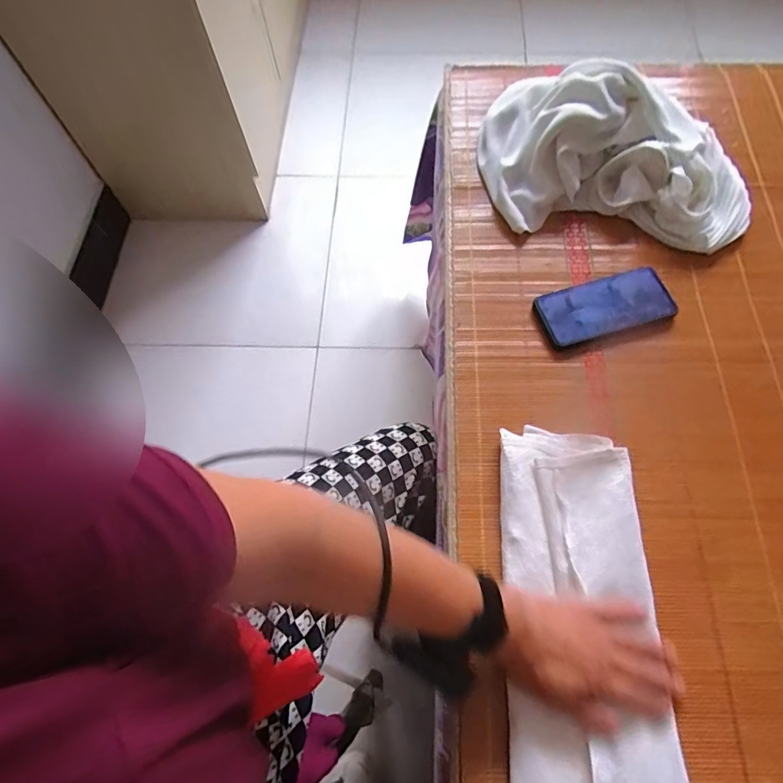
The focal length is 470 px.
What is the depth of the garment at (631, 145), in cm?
62.4
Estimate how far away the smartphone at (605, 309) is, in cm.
57.0
